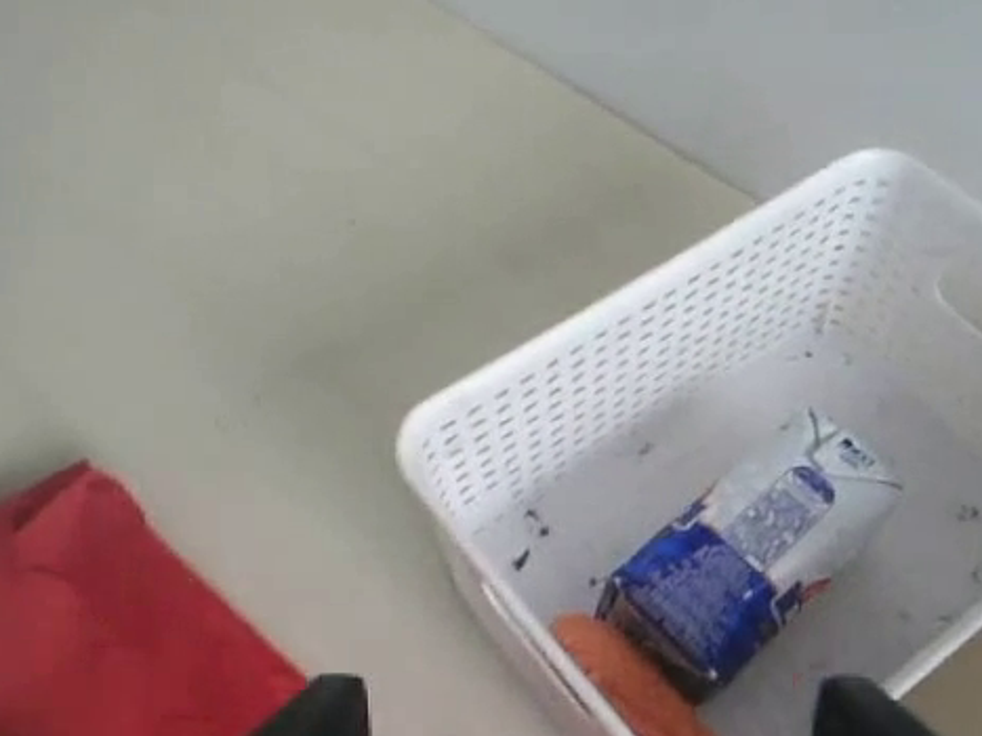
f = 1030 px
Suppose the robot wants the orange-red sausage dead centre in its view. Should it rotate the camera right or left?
right

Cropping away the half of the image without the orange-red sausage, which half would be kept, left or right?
right

